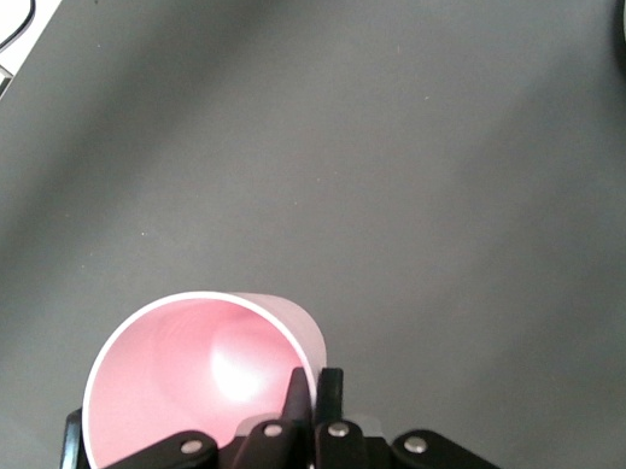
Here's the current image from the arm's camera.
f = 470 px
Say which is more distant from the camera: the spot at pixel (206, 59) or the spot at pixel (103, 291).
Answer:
the spot at pixel (103, 291)
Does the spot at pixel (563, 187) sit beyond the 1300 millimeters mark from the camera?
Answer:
no
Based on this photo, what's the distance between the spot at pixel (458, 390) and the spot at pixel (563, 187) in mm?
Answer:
approximately 303 millimeters
